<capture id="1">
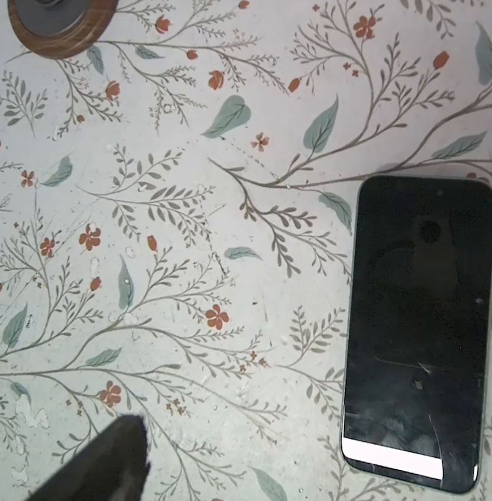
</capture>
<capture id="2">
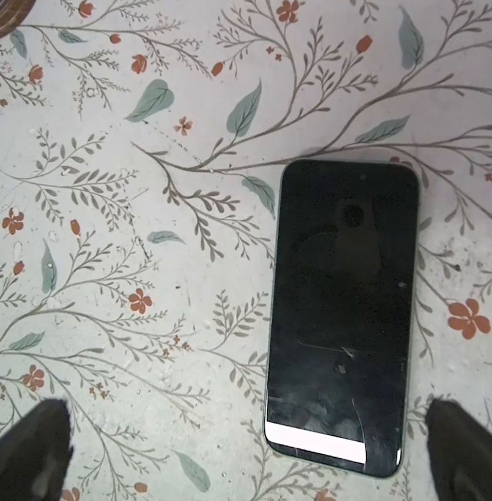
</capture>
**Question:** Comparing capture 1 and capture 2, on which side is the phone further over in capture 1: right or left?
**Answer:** Right

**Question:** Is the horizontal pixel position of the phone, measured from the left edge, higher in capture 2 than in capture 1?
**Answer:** No

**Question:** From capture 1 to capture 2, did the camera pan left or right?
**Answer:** Right

